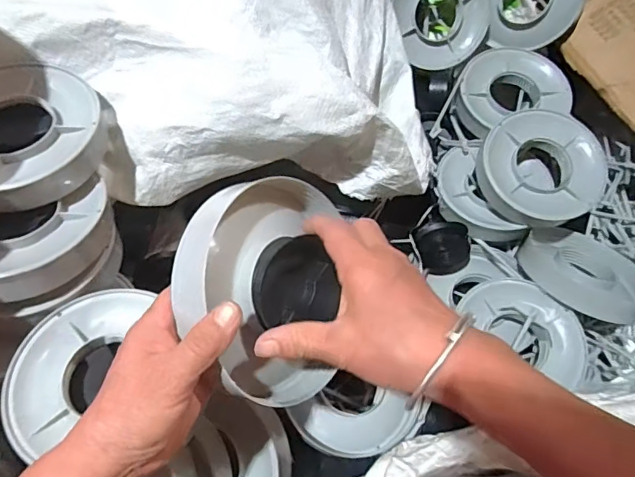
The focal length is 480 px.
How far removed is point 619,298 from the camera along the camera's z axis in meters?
0.641

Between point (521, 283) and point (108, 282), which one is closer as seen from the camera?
point (108, 282)

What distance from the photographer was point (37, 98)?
440mm

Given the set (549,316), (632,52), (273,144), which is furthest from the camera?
(632,52)

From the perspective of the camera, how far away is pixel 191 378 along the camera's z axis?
0.264 m

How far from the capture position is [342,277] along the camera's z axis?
0.956 feet

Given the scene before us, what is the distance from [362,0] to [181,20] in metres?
0.242

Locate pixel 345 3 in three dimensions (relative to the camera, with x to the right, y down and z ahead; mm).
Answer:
(33, -284, 585)

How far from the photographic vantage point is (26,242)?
0.398 meters

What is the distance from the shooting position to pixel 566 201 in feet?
2.166

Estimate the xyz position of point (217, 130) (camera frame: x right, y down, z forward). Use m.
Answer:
(-0.096, -0.103, 0.456)

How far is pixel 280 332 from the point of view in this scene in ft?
0.969

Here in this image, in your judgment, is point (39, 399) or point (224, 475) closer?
point (39, 399)

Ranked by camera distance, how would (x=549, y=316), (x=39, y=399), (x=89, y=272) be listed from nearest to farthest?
(x=39, y=399), (x=89, y=272), (x=549, y=316)

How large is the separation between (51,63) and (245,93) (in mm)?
208

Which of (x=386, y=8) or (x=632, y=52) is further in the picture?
(x=632, y=52)

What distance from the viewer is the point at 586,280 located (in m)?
0.641

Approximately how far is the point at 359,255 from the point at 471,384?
0.092 metres

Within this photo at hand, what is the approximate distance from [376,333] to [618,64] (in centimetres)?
67.7

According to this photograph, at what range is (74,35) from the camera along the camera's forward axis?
1.463 feet

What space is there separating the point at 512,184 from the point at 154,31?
0.476 meters

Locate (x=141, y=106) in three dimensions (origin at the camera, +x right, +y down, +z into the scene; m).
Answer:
(-0.180, -0.135, 0.481)

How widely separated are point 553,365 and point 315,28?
18.78 inches
